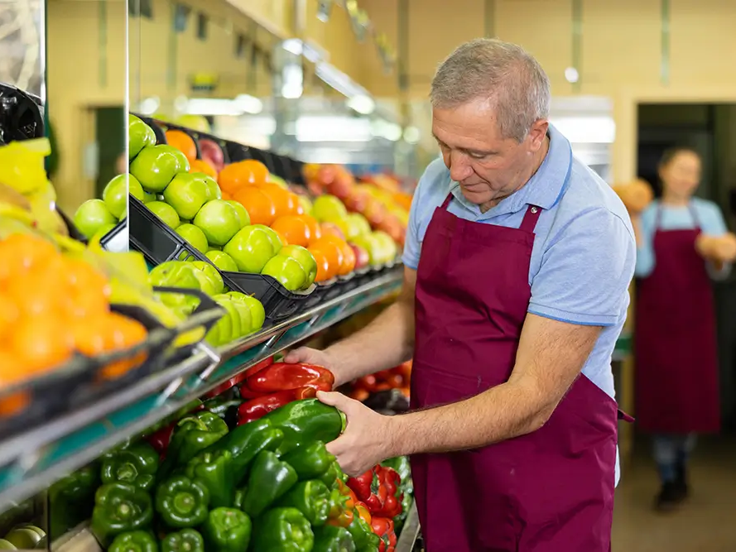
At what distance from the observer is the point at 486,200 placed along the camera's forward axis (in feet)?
6.30

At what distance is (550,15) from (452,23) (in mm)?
704

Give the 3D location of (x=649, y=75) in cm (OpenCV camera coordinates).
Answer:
(200, -142, 666)

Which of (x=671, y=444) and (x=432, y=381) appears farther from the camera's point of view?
(x=671, y=444)

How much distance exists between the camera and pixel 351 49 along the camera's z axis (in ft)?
22.0

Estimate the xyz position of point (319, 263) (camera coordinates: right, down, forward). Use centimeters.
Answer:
(-11, -3, 223)

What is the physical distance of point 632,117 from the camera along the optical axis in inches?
262

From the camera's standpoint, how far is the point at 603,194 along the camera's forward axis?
195 centimetres

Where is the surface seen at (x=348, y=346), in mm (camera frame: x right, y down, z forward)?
(-45, 166, 2225)

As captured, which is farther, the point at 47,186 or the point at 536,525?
the point at 536,525

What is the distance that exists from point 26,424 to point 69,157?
2.88 ft

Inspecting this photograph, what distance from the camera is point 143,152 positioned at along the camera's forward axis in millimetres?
1872

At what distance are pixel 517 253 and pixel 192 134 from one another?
2.88ft

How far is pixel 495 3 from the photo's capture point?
679 cm

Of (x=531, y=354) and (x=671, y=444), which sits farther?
(x=671, y=444)

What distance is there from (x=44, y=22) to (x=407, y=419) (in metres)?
0.90

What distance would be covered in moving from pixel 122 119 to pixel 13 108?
36 cm

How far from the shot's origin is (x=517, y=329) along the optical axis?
1.98 metres

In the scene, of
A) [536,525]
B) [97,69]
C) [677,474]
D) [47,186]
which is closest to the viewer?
[47,186]

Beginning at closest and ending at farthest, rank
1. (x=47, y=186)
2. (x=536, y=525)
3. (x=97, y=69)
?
(x=47, y=186), (x=97, y=69), (x=536, y=525)

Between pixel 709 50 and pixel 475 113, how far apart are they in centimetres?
548

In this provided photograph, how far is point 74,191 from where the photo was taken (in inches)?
61.7

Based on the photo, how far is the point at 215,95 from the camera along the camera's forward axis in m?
4.09
